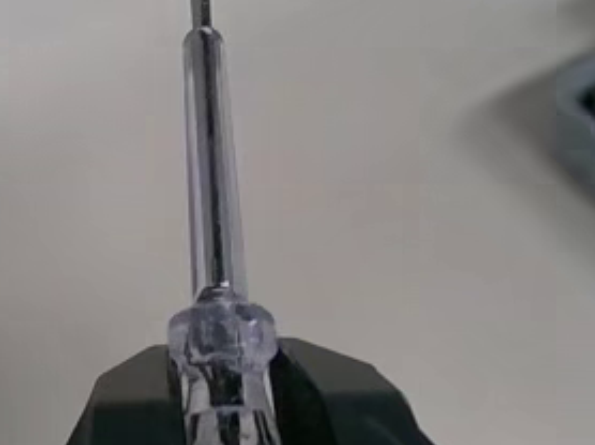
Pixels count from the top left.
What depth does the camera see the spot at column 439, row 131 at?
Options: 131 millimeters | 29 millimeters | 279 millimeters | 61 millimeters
279 millimeters

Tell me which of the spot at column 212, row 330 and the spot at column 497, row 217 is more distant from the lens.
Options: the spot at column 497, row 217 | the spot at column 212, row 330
the spot at column 497, row 217

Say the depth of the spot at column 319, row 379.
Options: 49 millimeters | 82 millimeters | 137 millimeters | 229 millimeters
82 millimeters

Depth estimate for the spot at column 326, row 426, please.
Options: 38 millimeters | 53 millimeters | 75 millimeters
75 millimeters

